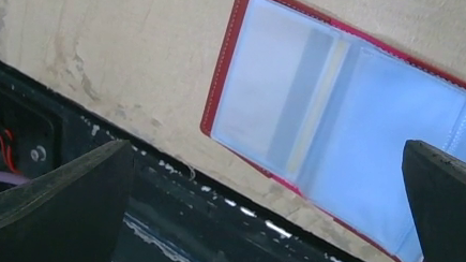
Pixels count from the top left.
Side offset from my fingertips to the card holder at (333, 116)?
Right by 3.5 centimetres.

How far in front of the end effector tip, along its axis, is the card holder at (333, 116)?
6.8 centimetres.

